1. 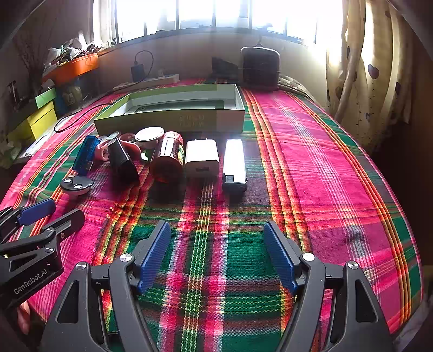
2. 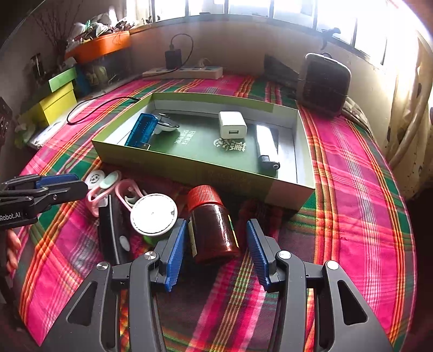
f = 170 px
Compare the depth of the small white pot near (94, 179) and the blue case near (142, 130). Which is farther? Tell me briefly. The blue case is deeper.
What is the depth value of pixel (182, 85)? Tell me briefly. Approximately 14 inches.
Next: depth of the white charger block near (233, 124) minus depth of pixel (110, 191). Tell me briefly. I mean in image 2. 2 inches.
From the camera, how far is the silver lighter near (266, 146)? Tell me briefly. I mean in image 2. Estimated at 7 inches.
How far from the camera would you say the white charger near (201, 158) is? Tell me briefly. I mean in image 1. 6 inches.
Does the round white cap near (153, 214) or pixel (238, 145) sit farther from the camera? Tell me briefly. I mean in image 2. Pixel (238, 145) is farther.
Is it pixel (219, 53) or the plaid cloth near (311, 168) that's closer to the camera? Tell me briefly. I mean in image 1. That's the plaid cloth near (311, 168).
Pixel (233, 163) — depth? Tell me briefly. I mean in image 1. Its depth is about 7 inches.
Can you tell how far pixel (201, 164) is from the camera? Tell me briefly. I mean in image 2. Roughly 5 inches.
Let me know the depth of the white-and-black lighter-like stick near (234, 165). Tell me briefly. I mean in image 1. 6 inches or so.
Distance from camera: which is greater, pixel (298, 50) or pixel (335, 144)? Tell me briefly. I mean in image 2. Probably pixel (298, 50).
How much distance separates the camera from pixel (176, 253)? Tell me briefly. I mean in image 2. Approximately 3 inches.
